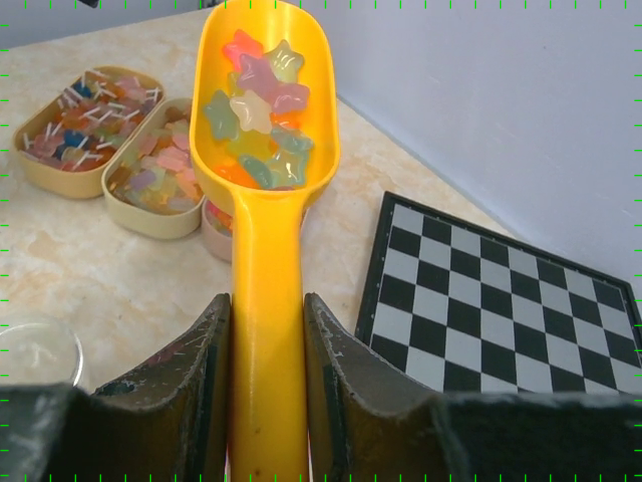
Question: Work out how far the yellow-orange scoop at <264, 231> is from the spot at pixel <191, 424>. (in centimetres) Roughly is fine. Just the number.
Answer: 8

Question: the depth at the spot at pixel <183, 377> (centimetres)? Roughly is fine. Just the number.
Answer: 8

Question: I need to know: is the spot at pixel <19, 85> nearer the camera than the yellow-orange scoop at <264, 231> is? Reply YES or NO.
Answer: NO

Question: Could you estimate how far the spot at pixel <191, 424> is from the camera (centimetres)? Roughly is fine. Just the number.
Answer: 7

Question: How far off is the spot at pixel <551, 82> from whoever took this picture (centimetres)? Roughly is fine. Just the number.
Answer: 50

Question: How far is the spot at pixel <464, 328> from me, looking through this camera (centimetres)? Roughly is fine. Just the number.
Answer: 44

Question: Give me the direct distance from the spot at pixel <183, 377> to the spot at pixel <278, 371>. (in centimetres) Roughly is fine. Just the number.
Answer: 4

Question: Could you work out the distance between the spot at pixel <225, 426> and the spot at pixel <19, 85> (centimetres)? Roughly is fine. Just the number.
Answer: 58

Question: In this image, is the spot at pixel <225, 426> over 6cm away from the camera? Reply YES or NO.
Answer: YES

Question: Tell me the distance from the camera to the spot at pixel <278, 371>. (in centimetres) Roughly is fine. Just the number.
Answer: 12

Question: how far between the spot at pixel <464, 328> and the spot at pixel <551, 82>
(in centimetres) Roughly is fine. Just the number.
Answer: 29

